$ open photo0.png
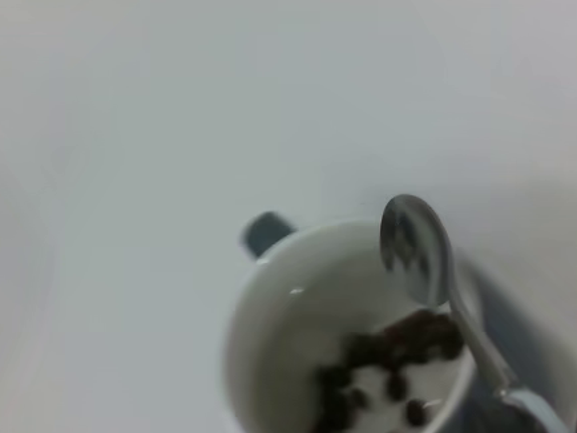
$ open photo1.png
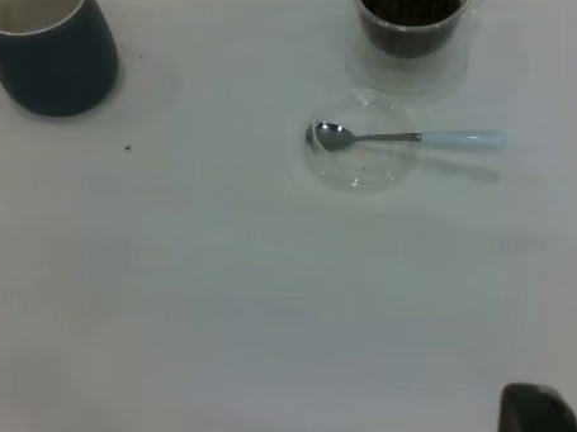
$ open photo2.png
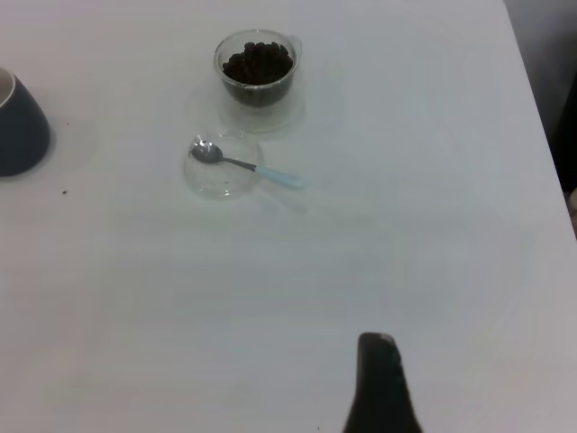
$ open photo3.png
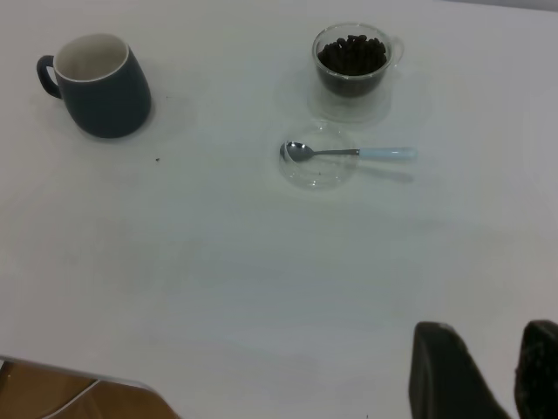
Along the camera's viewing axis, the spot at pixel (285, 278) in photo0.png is 26.2 centimetres out.
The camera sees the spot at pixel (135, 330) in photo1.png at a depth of 50.9 centimetres.
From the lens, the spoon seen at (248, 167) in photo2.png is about 57.9 centimetres away.
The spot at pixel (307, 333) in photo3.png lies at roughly 47.9 centimetres from the camera.
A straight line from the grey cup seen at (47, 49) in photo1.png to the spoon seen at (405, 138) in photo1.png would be 26.6 centimetres long.
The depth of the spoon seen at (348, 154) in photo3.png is 58.2 centimetres.
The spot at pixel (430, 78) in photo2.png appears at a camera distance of 64.2 centimetres.
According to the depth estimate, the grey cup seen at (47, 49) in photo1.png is 54.8 centimetres from the camera.
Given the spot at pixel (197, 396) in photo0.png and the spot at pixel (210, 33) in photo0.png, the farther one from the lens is the spot at pixel (210, 33) in photo0.png.
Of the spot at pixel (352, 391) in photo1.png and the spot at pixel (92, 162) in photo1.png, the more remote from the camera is the spot at pixel (92, 162) in photo1.png.
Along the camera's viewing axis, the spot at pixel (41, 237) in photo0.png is 43.6 centimetres out.
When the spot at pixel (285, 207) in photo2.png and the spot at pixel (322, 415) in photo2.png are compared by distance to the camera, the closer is the spot at pixel (322, 415) in photo2.png.
